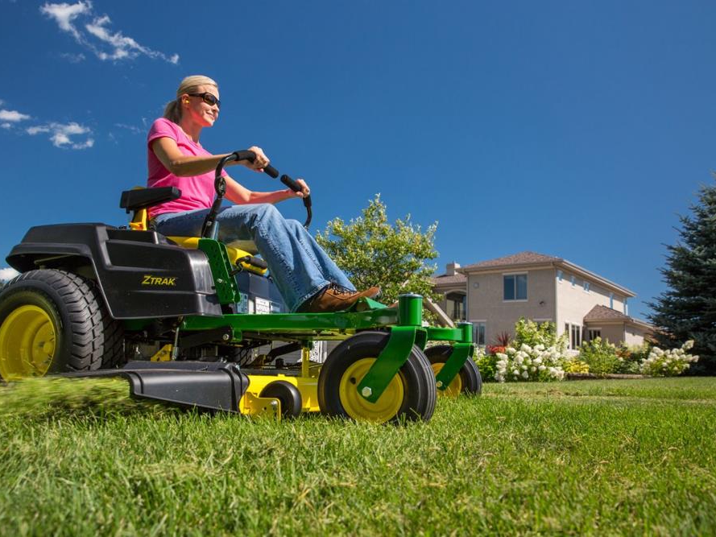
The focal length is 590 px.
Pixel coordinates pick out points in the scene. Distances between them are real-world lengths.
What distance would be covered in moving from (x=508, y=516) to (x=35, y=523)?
1097mm

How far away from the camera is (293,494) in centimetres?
161

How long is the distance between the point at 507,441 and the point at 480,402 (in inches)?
72.1

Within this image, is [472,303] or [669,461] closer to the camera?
[669,461]

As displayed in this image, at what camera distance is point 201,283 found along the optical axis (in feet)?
10.9

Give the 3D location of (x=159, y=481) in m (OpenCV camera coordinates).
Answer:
(-0.55, 0.59, 1.63)

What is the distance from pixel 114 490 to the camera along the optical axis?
5.22ft

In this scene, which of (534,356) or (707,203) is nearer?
(534,356)

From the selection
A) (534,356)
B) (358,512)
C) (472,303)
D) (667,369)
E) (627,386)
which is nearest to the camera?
(358,512)

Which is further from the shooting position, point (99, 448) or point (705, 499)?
point (99, 448)

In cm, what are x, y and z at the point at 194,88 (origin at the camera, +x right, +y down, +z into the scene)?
(-113, -125, 409)

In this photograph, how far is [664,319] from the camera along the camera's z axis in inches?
774

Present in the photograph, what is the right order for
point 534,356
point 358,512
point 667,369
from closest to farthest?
point 358,512 < point 534,356 < point 667,369

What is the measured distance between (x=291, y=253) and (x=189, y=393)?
952 millimetres

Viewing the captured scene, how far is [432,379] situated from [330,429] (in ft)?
1.97

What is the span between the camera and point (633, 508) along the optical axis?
5.21ft

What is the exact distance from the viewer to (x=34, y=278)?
3.49 meters

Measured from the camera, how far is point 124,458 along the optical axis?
6.36 feet

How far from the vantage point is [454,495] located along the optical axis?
166cm

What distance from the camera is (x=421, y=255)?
97.9 feet

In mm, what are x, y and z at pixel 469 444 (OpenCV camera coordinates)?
(444, 696, 2366)

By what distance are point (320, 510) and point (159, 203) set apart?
8.44ft

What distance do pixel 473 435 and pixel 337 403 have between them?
70 cm
